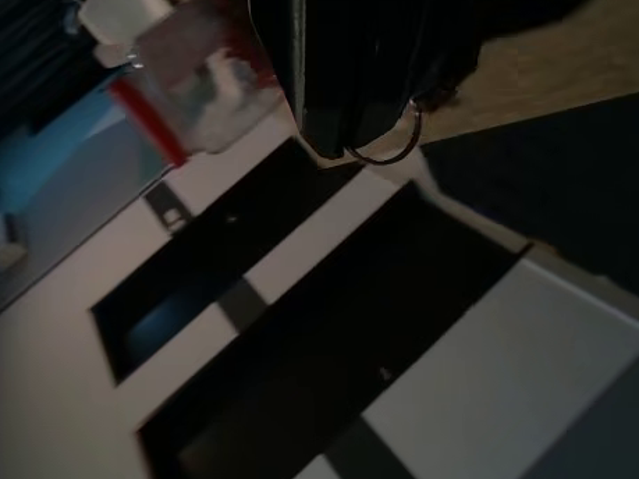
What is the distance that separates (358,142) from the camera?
0.091 metres

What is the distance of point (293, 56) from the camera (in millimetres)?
72

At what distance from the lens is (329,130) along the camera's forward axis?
0.287 feet

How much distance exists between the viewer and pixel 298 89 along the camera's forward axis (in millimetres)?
77
